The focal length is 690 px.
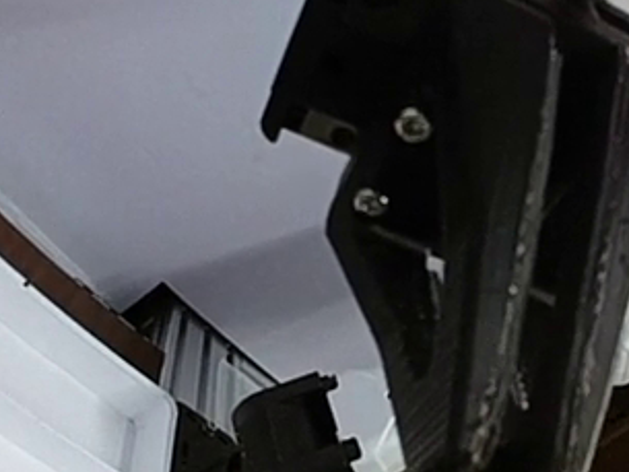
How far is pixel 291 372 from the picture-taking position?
67.4 cm

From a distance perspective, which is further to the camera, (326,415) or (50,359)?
(50,359)

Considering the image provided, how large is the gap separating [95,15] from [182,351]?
11.24 inches

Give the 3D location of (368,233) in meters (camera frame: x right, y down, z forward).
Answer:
(0.011, 0.000, 0.139)

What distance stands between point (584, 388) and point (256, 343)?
1.890ft

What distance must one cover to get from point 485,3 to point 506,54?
0.036 feet

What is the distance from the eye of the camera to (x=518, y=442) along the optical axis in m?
0.10

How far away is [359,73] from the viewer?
14.7 cm

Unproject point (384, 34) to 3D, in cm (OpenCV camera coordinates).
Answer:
(1.3, -3.9, 13.0)

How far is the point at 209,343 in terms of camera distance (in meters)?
0.63

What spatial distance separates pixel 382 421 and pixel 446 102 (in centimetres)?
30.7

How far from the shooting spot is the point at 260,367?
68.0cm

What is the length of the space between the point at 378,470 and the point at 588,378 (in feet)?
1.01

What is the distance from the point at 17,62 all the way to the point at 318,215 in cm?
27.7

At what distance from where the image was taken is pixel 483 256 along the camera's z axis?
0.305 ft

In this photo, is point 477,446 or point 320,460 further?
point 320,460

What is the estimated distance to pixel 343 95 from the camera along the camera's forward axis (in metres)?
0.15

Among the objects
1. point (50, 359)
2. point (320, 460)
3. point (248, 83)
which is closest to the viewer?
point (320, 460)

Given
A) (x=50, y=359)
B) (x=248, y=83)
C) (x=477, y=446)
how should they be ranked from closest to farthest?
(x=477, y=446), (x=50, y=359), (x=248, y=83)

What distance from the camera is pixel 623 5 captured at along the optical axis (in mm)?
130

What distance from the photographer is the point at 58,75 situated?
20.04 inches

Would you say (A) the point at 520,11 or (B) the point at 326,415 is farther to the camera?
(B) the point at 326,415

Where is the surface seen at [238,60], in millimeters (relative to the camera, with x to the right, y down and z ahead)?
(-59, -130, 510)
